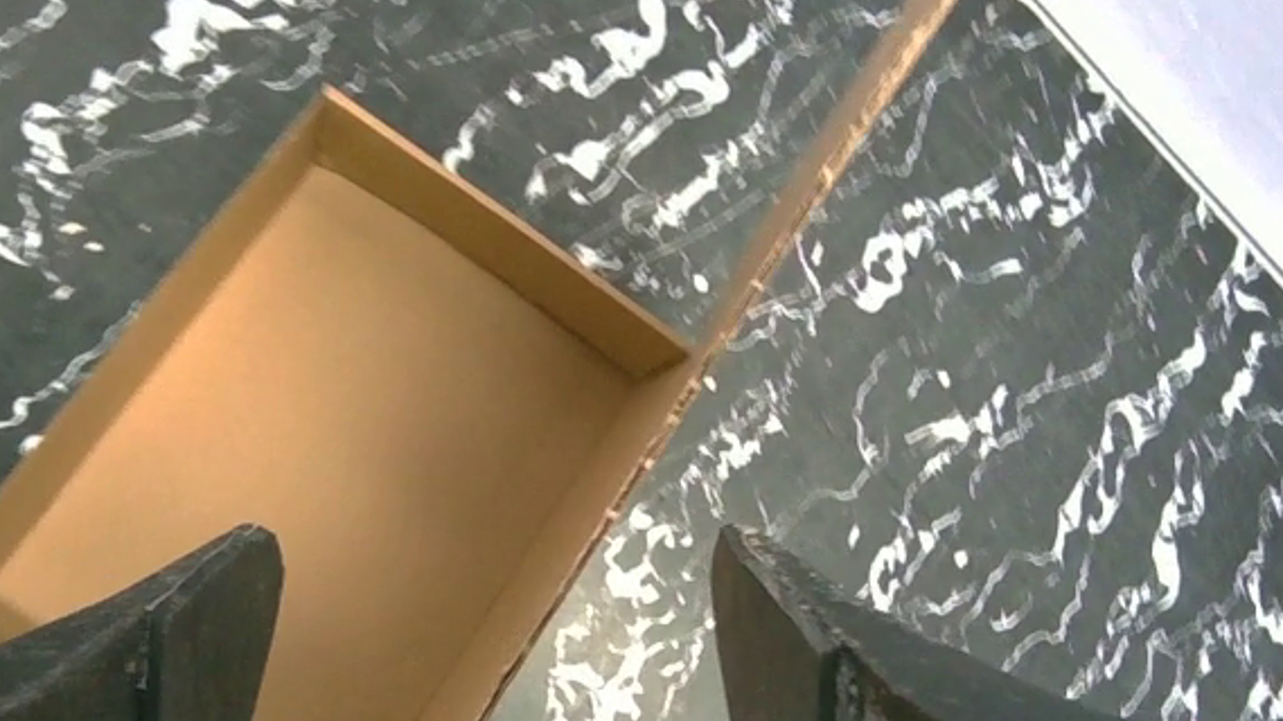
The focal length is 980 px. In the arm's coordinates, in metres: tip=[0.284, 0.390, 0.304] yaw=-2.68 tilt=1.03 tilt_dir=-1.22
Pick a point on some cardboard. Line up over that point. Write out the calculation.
Cardboard: pixel (382, 386)
Going straight down, the gripper lands at: (397, 567)
Offset right in the image ~ -0.008 m
Offset up in the image ~ 0.080 m
Image right, in the arm's axes = (cos(yaw), sin(yaw)) = (cos(-2.68), sin(-2.68)) = (-0.895, -0.445)
Image up, in the arm's axes = (-sin(yaw), cos(yaw)) = (0.445, -0.895)
Move = offset right * image right + offset up * image up = -0.008 * (-0.895, -0.445) + 0.080 * (0.445, -0.895) = (0.043, -0.068) m
Goal = tip + move = (0.284, 0.390) + (0.043, -0.068) = (0.327, 0.322) m
Length of the move = sqrt(0.043**2 + (-0.068)**2) = 0.080 m
Lined up already (within 0.02 m)? 0.080 >= 0.02, so no
